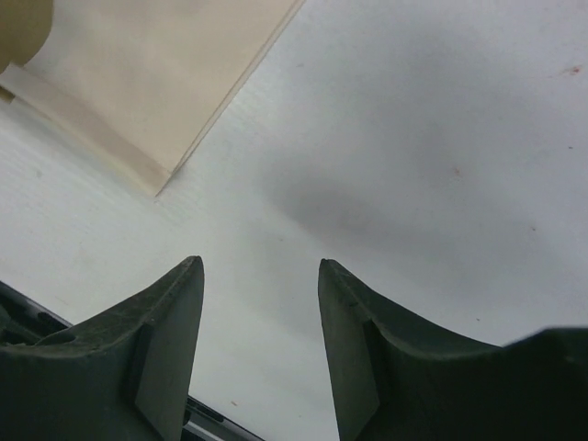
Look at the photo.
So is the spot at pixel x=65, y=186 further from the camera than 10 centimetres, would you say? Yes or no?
yes
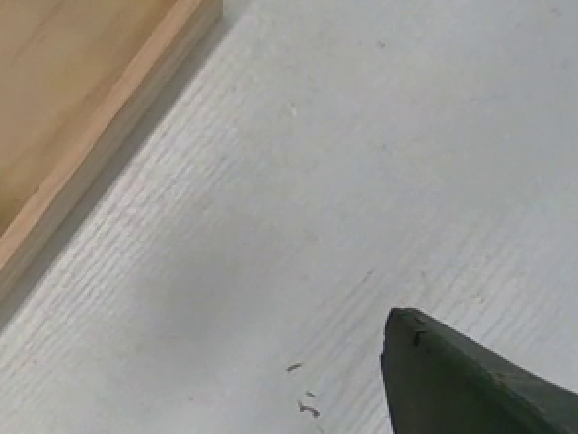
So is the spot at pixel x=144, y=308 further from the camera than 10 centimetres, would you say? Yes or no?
yes
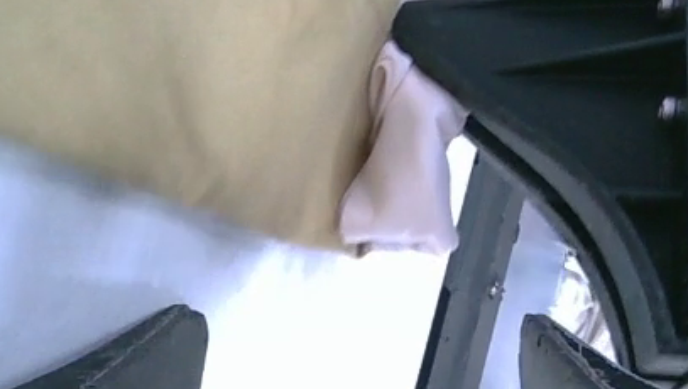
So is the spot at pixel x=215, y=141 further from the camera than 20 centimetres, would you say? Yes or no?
no
